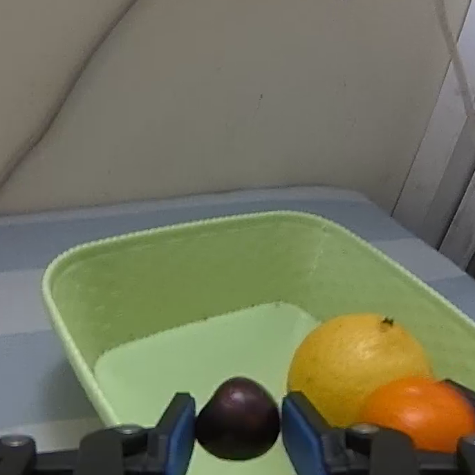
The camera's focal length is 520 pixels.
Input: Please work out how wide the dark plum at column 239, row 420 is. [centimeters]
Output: 2.1
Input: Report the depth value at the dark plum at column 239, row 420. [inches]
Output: 5.4
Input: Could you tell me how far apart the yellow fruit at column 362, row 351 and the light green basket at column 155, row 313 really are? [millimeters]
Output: 108
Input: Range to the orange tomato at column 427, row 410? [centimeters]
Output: 14.8
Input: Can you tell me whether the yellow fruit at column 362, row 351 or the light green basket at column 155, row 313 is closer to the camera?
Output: yellow fruit
